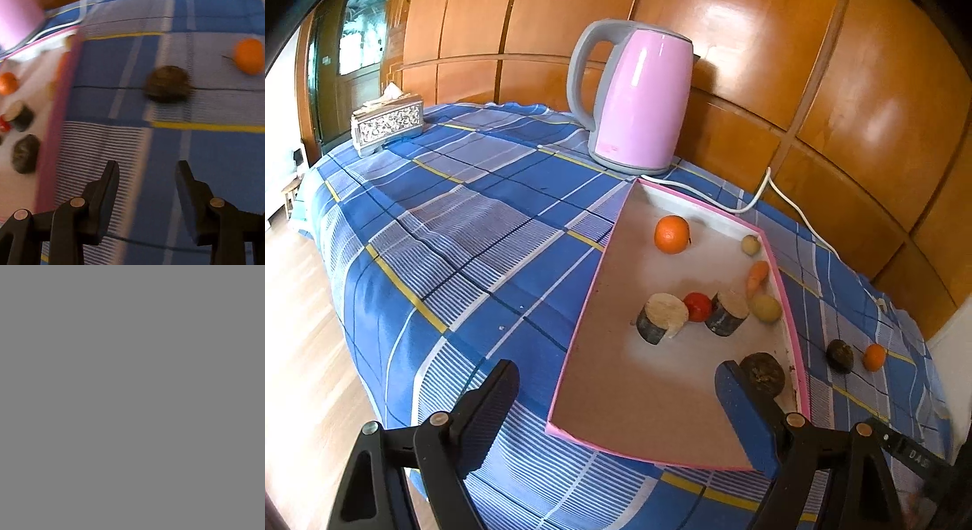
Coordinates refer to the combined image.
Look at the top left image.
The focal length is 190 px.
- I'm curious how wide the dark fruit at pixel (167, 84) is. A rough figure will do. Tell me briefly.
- My estimate is 5 centimetres.
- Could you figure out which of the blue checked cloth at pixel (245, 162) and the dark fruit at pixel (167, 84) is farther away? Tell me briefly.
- The dark fruit, by depth.
